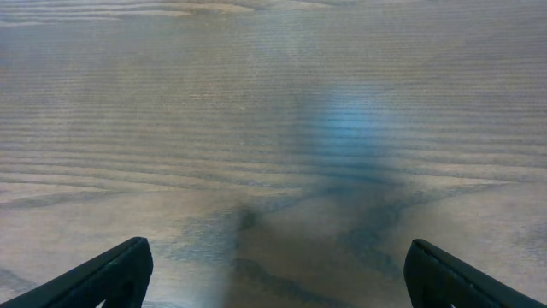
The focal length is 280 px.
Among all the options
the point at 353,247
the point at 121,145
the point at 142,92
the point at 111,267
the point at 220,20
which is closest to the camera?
the point at 111,267

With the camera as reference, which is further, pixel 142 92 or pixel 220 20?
pixel 220 20

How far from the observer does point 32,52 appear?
0.850 feet

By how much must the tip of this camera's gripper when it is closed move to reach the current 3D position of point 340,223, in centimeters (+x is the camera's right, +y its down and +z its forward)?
(4.1, 0.9, 7.5)

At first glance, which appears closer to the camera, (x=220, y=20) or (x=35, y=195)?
(x=35, y=195)

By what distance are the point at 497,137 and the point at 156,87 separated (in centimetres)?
25.6

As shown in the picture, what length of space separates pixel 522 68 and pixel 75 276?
0.961 ft

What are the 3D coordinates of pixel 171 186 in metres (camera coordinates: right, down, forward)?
(-0.071, 0.022, 0.189)

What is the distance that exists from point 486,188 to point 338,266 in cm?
10.6

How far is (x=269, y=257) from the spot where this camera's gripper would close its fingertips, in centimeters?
7.4

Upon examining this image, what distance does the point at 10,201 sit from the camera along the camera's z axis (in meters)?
0.193

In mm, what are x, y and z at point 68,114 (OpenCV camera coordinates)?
(-168, -33, 223)

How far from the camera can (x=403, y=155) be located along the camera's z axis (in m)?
0.186

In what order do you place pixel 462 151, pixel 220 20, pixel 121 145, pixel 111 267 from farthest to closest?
pixel 220 20 → pixel 121 145 → pixel 462 151 → pixel 111 267

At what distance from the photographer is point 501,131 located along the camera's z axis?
0.618 feet

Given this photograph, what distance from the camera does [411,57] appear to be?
222 millimetres

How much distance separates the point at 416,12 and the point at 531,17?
9.1 centimetres

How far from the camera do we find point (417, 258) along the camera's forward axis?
3.43 inches

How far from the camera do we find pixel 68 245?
0.176 metres

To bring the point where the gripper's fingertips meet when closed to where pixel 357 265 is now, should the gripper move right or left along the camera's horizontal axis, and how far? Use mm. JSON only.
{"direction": "right", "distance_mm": 48}

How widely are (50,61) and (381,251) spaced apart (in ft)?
1.040

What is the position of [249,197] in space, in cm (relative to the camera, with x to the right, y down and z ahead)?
(-1.7, 2.8, 18.2)

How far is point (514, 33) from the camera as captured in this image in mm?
225

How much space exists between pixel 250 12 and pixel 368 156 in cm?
17.6

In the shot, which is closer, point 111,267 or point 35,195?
point 111,267

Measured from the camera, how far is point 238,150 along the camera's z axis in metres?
0.197

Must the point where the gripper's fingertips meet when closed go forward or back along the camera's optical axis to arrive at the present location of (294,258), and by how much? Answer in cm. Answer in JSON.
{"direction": "forward", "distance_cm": 6.8}
